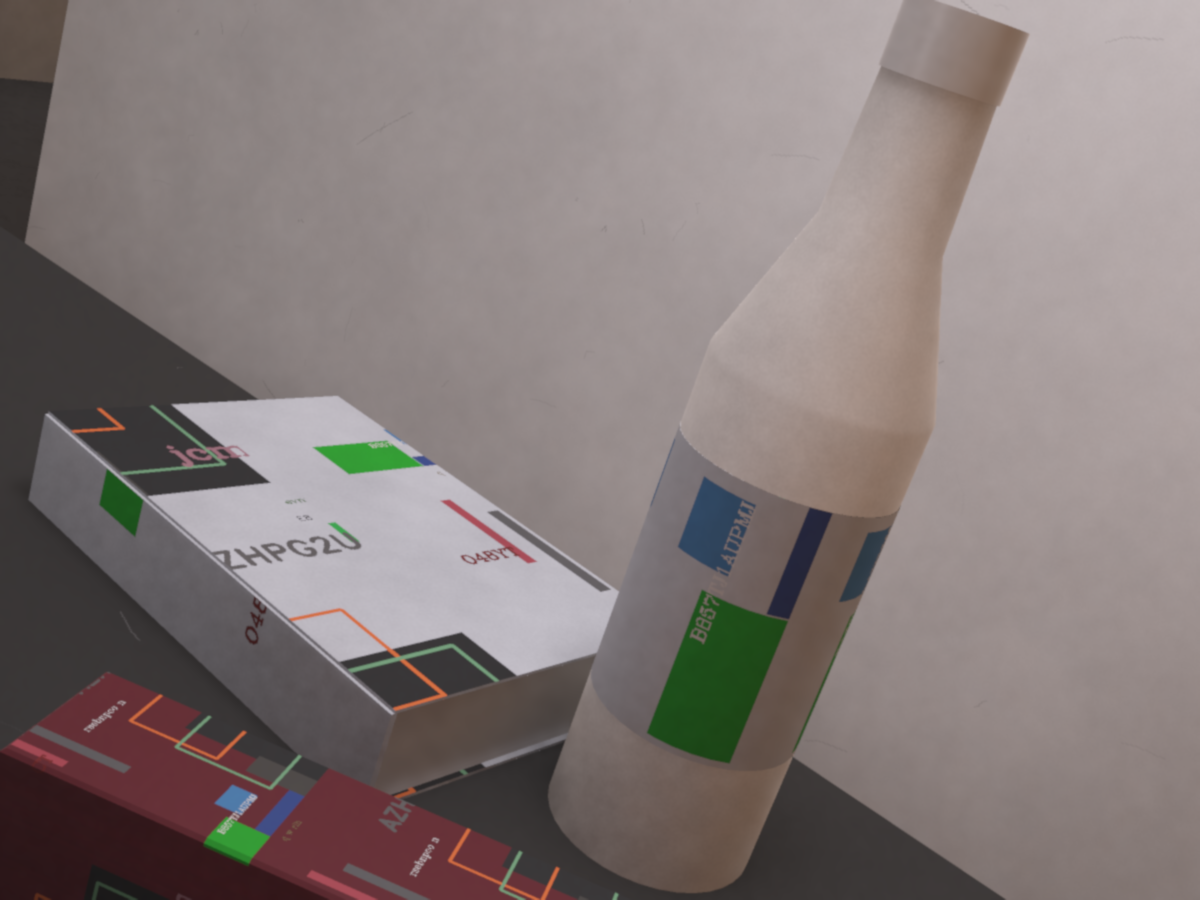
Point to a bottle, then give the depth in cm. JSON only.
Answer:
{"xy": [783, 483], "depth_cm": 33.1}

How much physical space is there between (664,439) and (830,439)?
0.39 meters

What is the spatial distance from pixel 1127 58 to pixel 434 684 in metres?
0.39

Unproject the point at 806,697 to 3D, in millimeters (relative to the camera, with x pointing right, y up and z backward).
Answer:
(53, -64, -361)

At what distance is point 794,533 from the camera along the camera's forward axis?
335mm

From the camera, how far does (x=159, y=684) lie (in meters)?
0.39

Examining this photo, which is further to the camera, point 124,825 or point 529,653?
point 529,653

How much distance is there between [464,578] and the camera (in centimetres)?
42.9

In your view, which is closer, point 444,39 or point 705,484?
point 705,484

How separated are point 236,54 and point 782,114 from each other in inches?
15.43

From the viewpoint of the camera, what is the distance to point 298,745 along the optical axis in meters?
0.38

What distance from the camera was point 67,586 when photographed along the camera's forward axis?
0.41 metres

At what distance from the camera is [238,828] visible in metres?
0.27

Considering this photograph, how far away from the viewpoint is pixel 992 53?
312 mm

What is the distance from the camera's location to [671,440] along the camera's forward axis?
0.71 metres

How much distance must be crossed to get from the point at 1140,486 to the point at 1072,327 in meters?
0.07

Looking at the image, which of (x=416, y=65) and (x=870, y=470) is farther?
(x=416, y=65)

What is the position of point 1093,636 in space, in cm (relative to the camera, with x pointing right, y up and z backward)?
(21.1, -8.0, -59.9)
